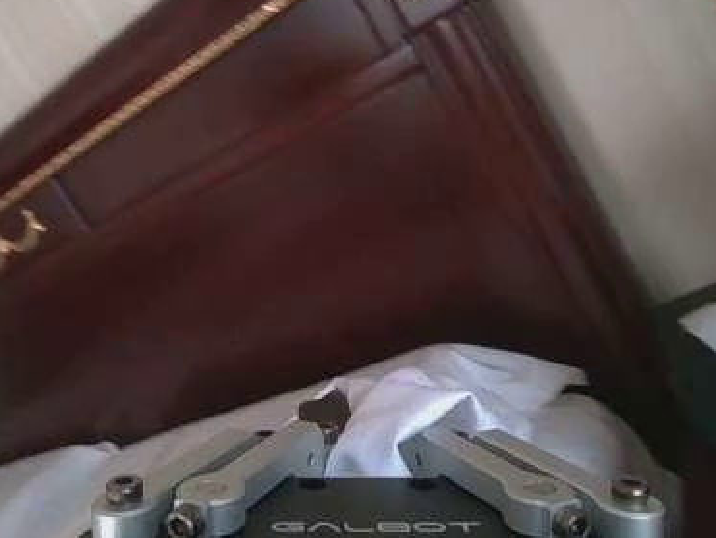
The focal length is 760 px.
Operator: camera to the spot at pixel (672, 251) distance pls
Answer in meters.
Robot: The spot at pixel (672, 251) lies at roughly 0.957 m from the camera.
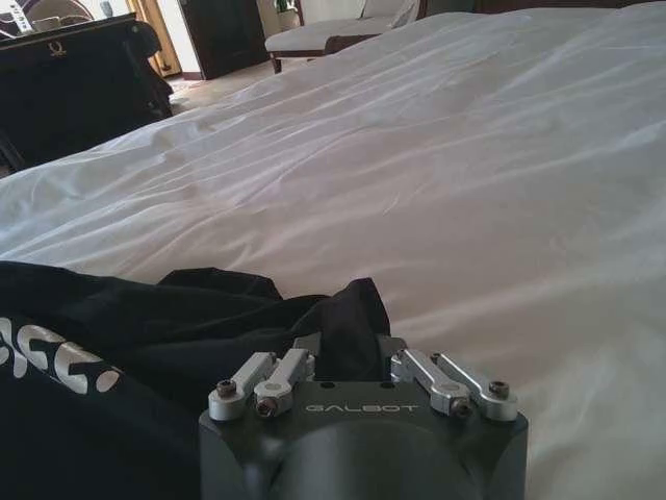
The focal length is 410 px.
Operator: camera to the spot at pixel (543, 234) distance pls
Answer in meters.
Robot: The spot at pixel (543, 234) lies at roughly 0.350 m from the camera.
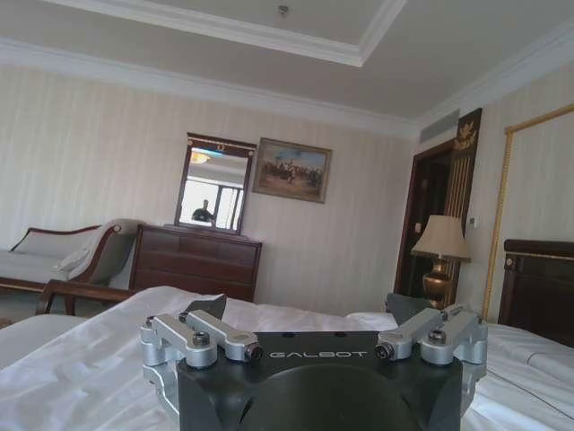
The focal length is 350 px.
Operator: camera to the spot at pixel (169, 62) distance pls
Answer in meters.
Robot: The spot at pixel (169, 62) lies at roughly 3.390 m from the camera.
